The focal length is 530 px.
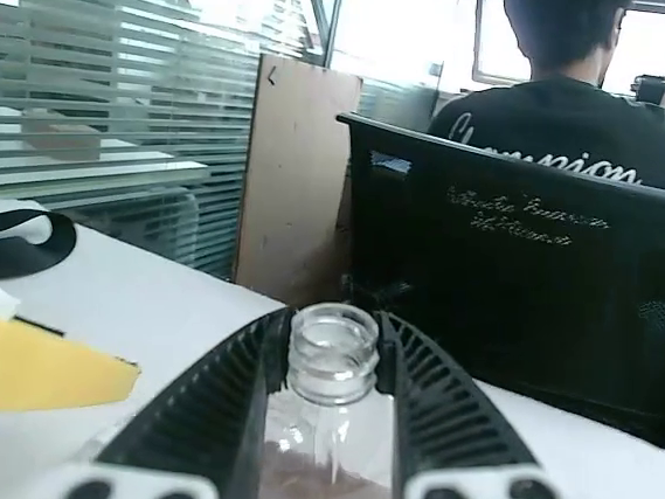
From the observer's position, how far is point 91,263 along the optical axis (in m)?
0.691

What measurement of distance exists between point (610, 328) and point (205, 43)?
1.027 meters

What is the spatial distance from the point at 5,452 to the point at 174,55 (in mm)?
977

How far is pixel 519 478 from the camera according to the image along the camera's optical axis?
0.078m

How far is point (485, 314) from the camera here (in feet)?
1.982

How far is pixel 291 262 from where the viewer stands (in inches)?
47.54

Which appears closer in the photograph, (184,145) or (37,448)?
(37,448)

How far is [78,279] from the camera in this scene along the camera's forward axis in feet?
2.084

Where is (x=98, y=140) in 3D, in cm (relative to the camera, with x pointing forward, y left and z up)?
(104.5, 46.0, 21.4)

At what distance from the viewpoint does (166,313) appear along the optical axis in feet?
1.877

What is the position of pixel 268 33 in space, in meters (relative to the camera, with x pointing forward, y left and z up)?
(1.355, 0.165, 0.555)

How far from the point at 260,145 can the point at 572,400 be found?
707mm

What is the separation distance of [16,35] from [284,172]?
0.521m

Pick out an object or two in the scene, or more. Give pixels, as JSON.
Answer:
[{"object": "clear bottle", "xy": [333, 365]}]

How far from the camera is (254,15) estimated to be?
4.269ft

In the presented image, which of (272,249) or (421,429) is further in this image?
(272,249)

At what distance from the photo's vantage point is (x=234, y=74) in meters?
1.290

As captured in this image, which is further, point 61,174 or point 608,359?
point 61,174
